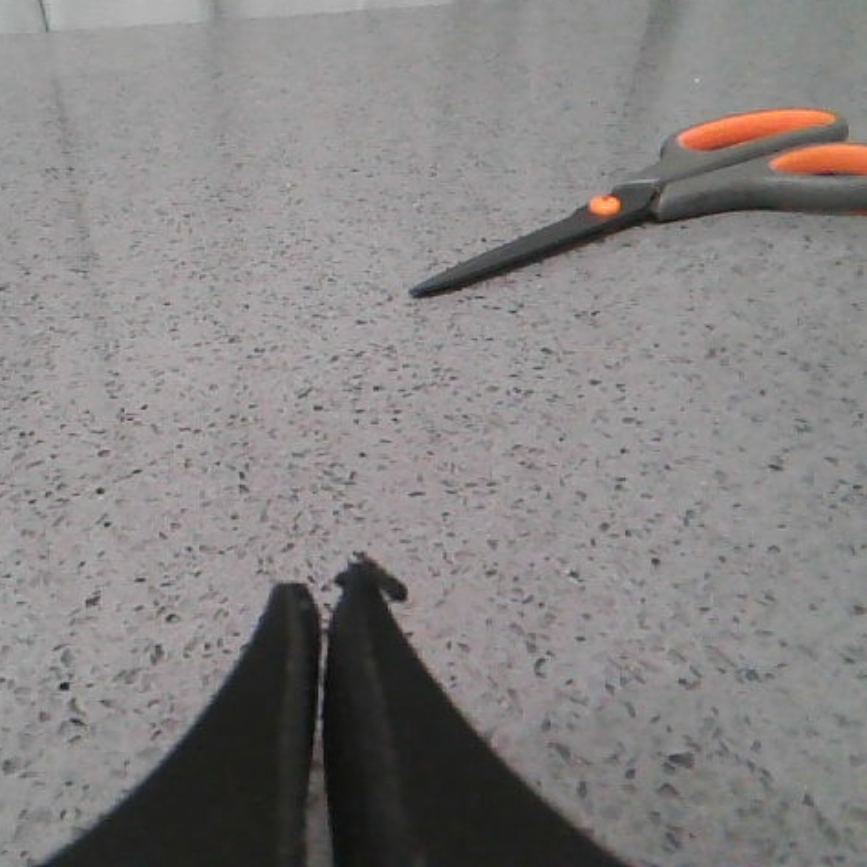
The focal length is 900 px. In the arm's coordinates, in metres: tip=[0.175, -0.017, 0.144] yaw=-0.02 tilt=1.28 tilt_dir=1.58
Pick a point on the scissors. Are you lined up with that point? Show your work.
Scissors: pixel (672, 192)
Going straight down, the gripper lands at: (332, 806)
Error right in the picture: about 0.116 m
Error up in the picture: about 0.212 m
Picture right, in the arm's axes = (cos(yaw), sin(yaw)) = (cos(-0.02), sin(-0.02)) = (1.000, -0.020)
Picture up, in the arm's axes = (-sin(yaw), cos(yaw)) = (0.020, 1.000)
Move = error right * picture right + error up * picture up = 0.116 * (1.000, -0.020) + 0.212 * (0.020, 1.000) = (0.120, 0.210) m
Target = tip + move = (0.175, -0.017) + (0.120, 0.210) = (0.295, 0.193) m
Distance to move = sqrt(0.120^2 + 0.210^2) = 0.242 m
Lined up (within 0.02 m)? 0.242 >= 0.02, so no
